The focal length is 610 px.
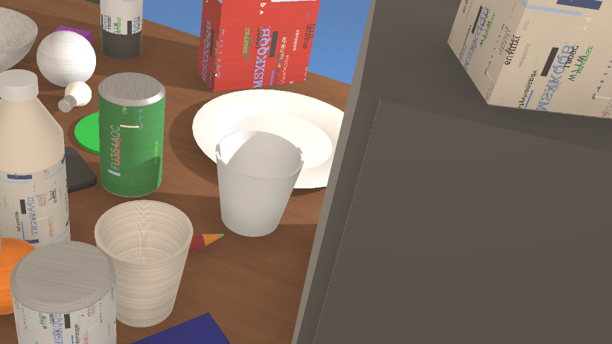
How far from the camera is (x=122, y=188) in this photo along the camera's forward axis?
2.138ft

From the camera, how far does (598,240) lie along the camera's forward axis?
0.853 ft

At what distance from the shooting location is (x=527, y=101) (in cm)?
25.2

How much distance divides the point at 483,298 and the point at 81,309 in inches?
9.83

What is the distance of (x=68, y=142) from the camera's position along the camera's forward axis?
2.385 ft

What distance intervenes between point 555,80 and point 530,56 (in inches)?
0.67

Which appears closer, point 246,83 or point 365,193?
point 365,193

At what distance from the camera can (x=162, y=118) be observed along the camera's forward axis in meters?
0.635

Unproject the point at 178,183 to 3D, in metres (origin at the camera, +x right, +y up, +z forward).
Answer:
(-0.146, -0.013, 0.700)

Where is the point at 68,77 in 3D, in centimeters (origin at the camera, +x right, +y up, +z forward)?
(-30.9, 12.3, 79.2)

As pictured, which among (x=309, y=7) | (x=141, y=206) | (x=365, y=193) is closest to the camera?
(x=365, y=193)

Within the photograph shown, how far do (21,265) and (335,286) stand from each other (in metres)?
0.229

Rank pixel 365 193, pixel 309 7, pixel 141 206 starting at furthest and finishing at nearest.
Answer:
pixel 309 7 → pixel 141 206 → pixel 365 193

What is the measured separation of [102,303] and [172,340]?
87 mm

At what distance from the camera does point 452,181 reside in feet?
0.836

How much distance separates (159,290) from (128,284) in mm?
26

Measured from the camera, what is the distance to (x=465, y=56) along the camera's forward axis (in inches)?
10.93

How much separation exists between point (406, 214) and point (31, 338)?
0.275 meters

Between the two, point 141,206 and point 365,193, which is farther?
point 141,206

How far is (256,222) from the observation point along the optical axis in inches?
24.87

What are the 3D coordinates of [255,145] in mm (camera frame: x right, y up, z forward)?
(-55, 29, 666)

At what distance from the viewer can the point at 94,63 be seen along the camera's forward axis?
815 millimetres

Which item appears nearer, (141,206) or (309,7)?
(141,206)
